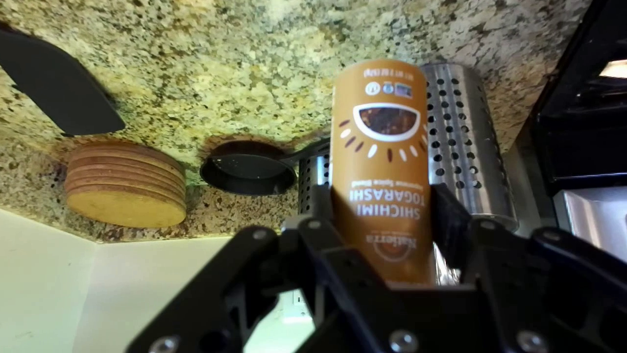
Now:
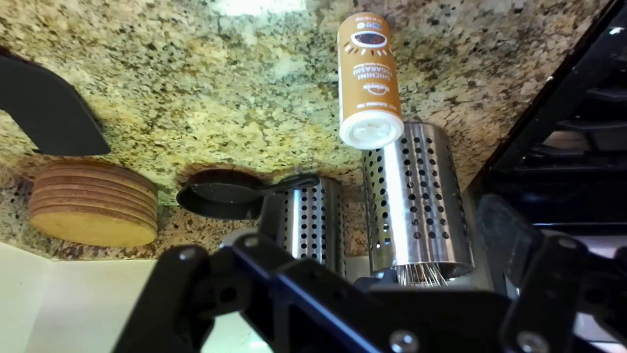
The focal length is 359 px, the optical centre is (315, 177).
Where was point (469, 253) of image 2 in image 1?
[509, 205]
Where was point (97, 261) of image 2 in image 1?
[136, 242]
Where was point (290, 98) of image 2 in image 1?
[292, 48]
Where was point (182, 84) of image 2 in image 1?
[178, 44]
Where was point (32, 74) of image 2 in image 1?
[35, 48]
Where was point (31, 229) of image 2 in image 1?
[72, 213]
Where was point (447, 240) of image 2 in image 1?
[481, 190]
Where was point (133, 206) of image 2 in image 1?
[158, 183]
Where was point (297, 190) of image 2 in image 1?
[319, 157]
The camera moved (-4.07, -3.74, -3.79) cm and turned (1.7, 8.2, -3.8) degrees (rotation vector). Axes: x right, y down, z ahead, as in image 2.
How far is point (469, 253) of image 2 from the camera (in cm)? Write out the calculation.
In image 1: (509, 205)
Lens distortion: small
Corrected for the turn = (509, 205) rotated by (-1.7, -8.2, 3.8) degrees = (445, 224)
Parallax in y = 224 - 253 = -29 px
Pixels from centre = 224 - 177 = 47 px
Depth = (focal length * move down - pixels from centre * move ahead) / parallax = (359 * (-3.74) - 47 * (-3.79)) / (-29) = (-1342.66 - (-178.13)) / (-29) = -1164.53 / (-29) = 40.2 cm
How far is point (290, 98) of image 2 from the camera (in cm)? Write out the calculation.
In image 1: (292, 48)
Lens distortion: small
Corrected for the turn = (292, 48) rotated by (-1.7, -8.2, 3.8) degrees = (249, 55)
Parallax in y = 55 - 98 = -43 px
Pixels from centre = 55 - 177 = -122 px
Depth = (focal length * move down - pixels from centre * move ahead) / parallax = (359 * (-3.74) - (-122) * (-3.79)) / (-43) = (-1342.66 - 462.38) / (-43) = -1805.04 / (-43) = 42.0 cm
